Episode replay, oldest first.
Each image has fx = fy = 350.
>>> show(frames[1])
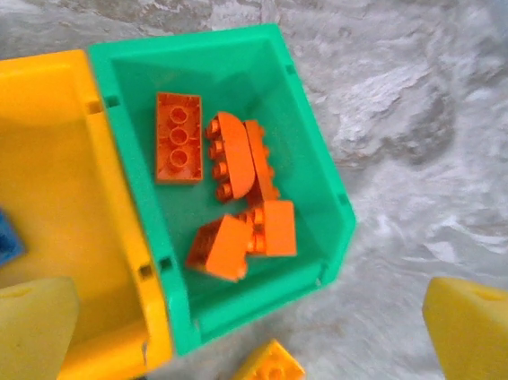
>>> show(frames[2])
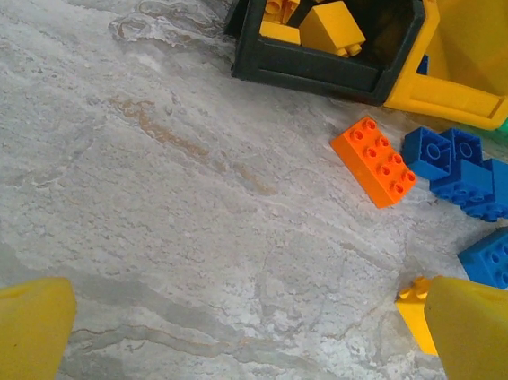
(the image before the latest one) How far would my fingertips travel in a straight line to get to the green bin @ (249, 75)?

Estimated at 0.201 m.

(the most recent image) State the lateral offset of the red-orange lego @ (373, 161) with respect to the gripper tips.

0.091 m right to line up with the red-orange lego @ (373, 161).

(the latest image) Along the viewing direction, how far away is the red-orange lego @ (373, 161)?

Its depth is about 0.257 m.

